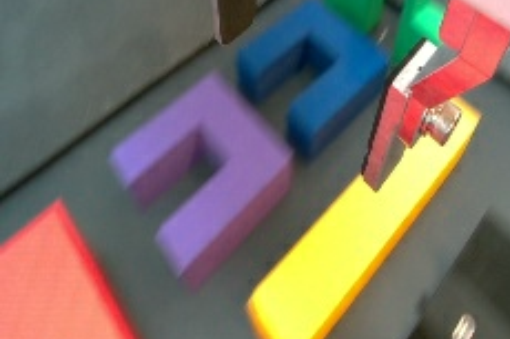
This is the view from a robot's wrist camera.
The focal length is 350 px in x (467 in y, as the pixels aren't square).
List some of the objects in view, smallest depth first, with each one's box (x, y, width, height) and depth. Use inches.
purple U-shaped block: [111, 73, 182, 215], 10.0 in
blue U-shaped block: [237, 0, 151, 157], 11.9 in

